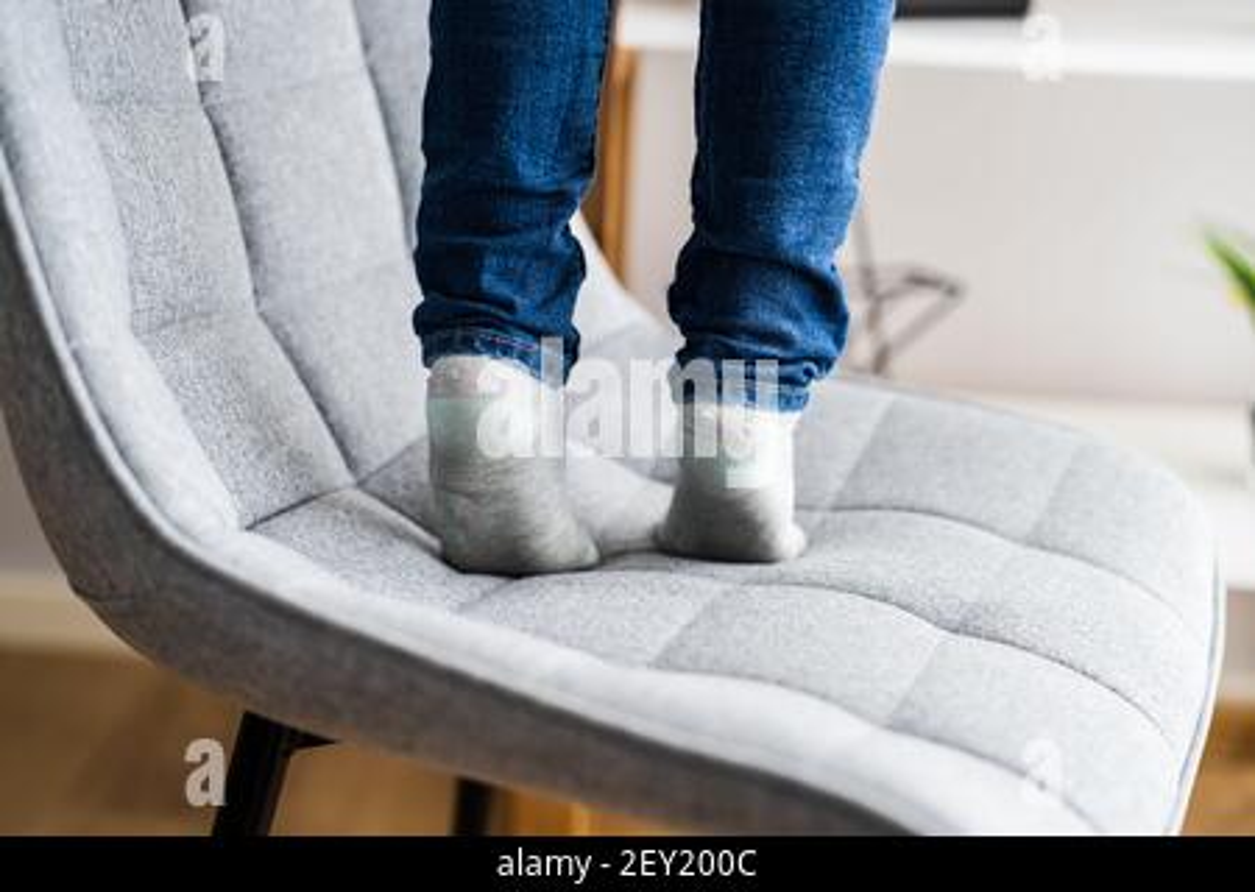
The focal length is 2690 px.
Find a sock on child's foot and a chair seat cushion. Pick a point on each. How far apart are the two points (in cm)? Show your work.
Sock on child's foot: at (500, 472), depth ≈ 117.3 cm
Chair seat cushion: at (846, 642), depth ≈ 112.8 cm
Gap in the image plane ≈ 16.4 cm
Depth gap = 117.3 - 112.8 = 4.5 cm
Distance = sqrt(gap in the image plane^2 + depth gap^2) = sqrt(16.4^2 + 4.5^2) = 17.0 cm
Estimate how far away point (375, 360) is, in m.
1.317
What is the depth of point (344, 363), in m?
1.292
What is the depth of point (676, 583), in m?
1.190
